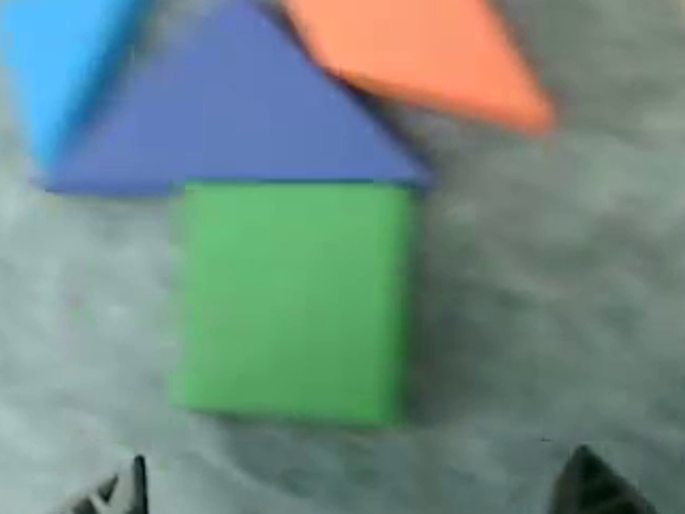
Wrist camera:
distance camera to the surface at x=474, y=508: 130 millimetres
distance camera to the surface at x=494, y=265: 136 millimetres
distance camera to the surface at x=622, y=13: 136 millimetres
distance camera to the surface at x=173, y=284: 149 millimetres
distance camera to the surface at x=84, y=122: 148 millimetres
